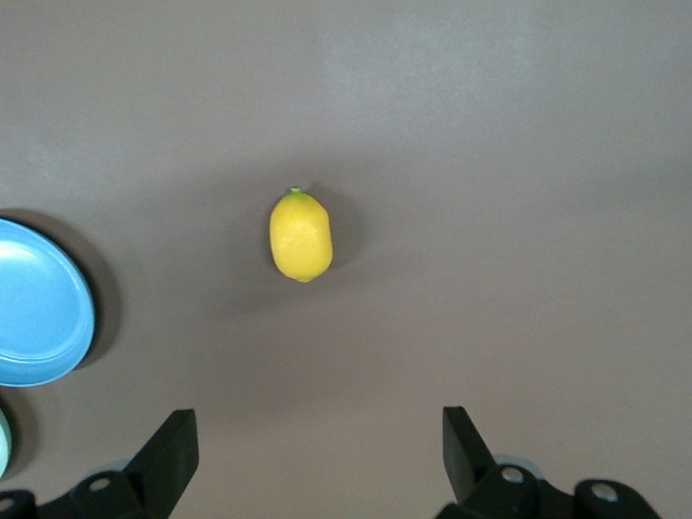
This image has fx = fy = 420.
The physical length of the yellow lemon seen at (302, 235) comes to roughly 10 cm.
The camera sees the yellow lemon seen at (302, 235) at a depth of 39 cm.
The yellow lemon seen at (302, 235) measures 6 cm across.
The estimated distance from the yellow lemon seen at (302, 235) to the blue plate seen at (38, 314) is 33 cm.
